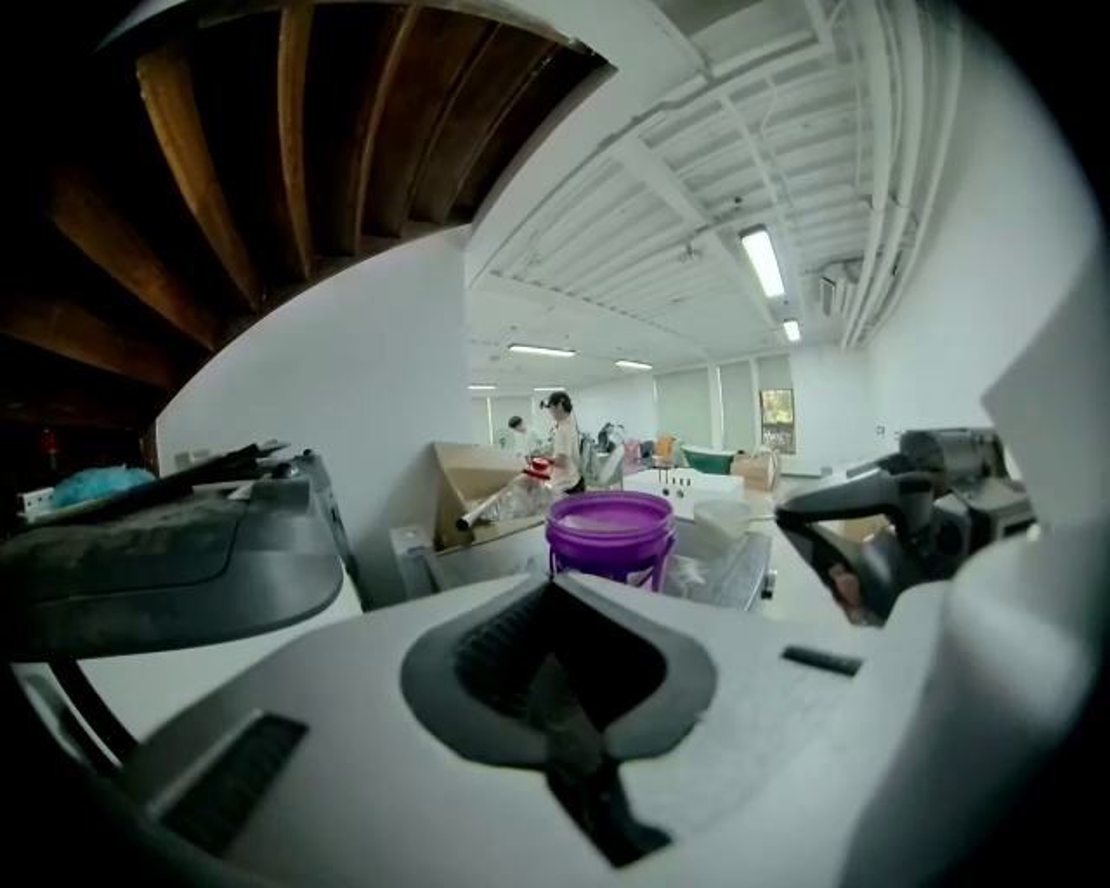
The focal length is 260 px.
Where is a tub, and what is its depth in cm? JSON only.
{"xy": [613, 531], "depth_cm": 25.6}
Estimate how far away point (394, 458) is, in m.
1.261
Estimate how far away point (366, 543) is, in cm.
115.7
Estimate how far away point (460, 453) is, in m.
1.388
